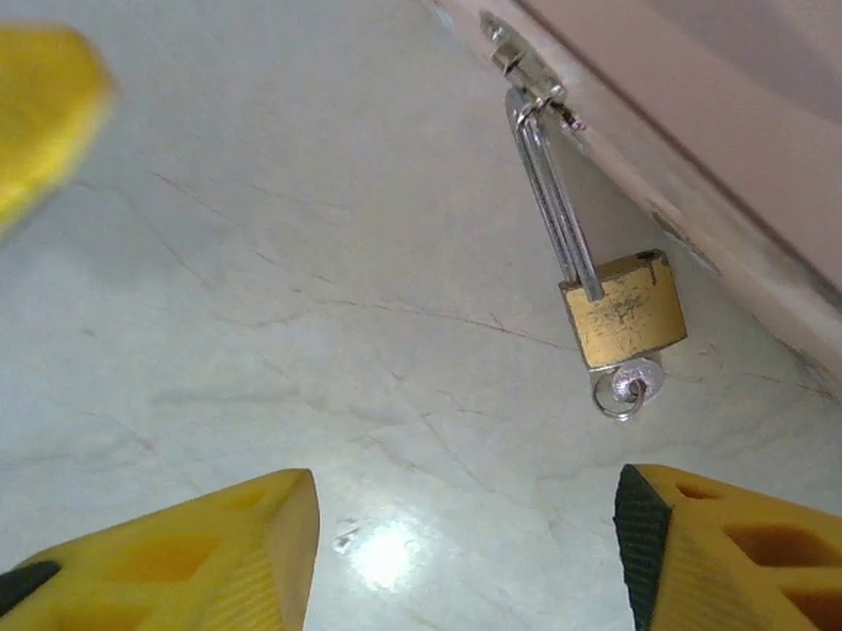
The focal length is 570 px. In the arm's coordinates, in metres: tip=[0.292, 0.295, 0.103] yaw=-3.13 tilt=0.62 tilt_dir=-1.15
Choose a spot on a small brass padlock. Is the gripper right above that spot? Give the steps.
Small brass padlock: at (626, 311)
Spot straight below the gripper: (544, 423)
Gap right in the image ~ 0.025 m
Gap up in the image ~ 0.034 m
Image right, in the arm's axes = (cos(yaw), sin(yaw)) = (cos(-3.13), sin(-3.13)) = (-1.000, -0.012)
Image up, in the arm's axes = (-sin(yaw), cos(yaw)) = (0.012, -1.000)
Move = gap right * image right + gap up * image up = 0.025 * (-1.000, -0.012) + 0.034 * (0.012, -1.000) = (-0.025, -0.034) m
Goal = tip + move = (0.292, 0.295) + (-0.025, -0.034) = (0.267, 0.261) m
Length of the move = sqrt((-0.025)**2 + (-0.034)**2) = 0.042 m
Lined up (within 0.02 m)? 0.042 >= 0.02, so no
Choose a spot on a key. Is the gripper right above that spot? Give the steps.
Key: at (628, 388)
Spot straight below the gripper: (544, 423)
Gap right in the image ~ 0.026 m
Gap up in the image ~ 0.011 m
Image right, in the arm's axes = (cos(yaw), sin(yaw)) = (cos(-3.13), sin(-3.13)) = (-1.000, -0.012)
Image up, in the arm's axes = (-sin(yaw), cos(yaw)) = (0.012, -1.000)
Move = gap right * image right + gap up * image up = 0.026 * (-1.000, -0.012) + 0.011 * (0.012, -1.000) = (-0.026, -0.011) m
Goal = tip + move = (0.292, 0.295) + (-0.026, -0.011) = (0.266, 0.284) m
Length of the move = sqrt((-0.026)**2 + (-0.011)**2) = 0.028 m
Lined up (within 0.02 m)? 0.028 >= 0.02, so no
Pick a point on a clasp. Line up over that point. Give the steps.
Clasp: at (524, 64)
Spot straight below the gripper: (544, 423)
Gap right in the image ~ 0.008 m (as if seen from straight overhead; perspective puts the point's pixel left of the landing spot)
Gap up in the image ~ 0.081 m
Image right, in the arm's axes = (cos(yaw), sin(yaw)) = (cos(-3.13), sin(-3.13)) = (-1.000, -0.012)
Image up, in the arm's axes = (-sin(yaw), cos(yaw)) = (0.012, -1.000)
Move = gap right * image right + gap up * image up = 0.008 * (-1.000, -0.012) + 0.081 * (0.012, -1.000) = (-0.007, -0.081) m
Goal = tip + move = (0.292, 0.295) + (-0.007, -0.081) = (0.285, 0.214) m
Length of the move = sqrt((-0.007)**2 + (-0.081)**2) = 0.081 m
Lined up to begin with (within 0.02 m)? 0.081 >= 0.02, so no
